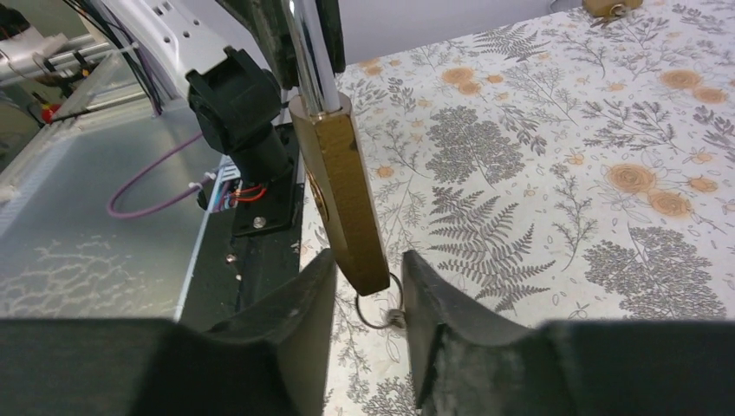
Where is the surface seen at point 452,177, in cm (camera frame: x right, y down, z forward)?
(9.0, -3.9, 41.3)

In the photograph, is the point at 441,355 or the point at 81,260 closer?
the point at 441,355

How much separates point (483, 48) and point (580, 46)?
0.135m

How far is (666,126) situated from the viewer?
0.391m

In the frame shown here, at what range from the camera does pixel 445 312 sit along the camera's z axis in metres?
0.085

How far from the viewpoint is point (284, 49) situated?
0.282ft

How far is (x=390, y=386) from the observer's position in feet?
0.931

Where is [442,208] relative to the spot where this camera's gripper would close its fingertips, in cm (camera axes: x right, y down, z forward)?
(7.4, -2.2, 23.7)

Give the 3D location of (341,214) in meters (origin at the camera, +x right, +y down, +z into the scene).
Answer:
(-0.008, 0.001, 0.098)

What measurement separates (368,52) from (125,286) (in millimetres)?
542

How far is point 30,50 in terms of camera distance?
101.5cm

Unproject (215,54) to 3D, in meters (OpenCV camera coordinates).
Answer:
(-0.155, -0.157, 0.370)

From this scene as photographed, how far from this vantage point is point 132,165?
58.3 centimetres

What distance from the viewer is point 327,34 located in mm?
87

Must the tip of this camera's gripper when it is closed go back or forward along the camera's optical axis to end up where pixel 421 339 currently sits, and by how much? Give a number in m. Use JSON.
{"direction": "back", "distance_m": 0.054}

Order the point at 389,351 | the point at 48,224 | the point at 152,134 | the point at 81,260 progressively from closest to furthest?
1. the point at 389,351
2. the point at 81,260
3. the point at 48,224
4. the point at 152,134

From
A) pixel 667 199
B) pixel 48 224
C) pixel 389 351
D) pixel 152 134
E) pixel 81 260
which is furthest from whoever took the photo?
pixel 152 134

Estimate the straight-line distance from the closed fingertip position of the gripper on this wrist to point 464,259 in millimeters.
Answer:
212

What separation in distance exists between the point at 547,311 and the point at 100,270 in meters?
0.480

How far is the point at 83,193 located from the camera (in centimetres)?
56.3

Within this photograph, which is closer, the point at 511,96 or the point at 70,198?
the point at 511,96

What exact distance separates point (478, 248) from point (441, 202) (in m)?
0.069

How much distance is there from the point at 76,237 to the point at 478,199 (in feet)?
1.686

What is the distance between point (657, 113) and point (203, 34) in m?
0.486

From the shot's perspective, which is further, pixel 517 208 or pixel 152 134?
pixel 152 134

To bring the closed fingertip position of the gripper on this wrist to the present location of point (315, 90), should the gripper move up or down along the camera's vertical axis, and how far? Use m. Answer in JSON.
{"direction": "up", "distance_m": 0.047}

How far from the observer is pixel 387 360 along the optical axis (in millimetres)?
297
